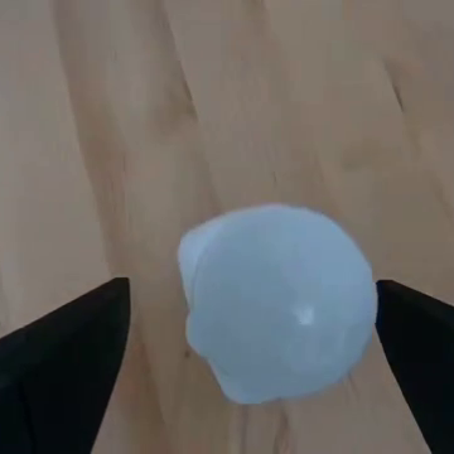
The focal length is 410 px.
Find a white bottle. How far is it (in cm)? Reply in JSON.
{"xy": [278, 300], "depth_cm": 8.6}
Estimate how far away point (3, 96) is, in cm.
17.0
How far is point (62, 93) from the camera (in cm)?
17.3
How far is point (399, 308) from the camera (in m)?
0.095
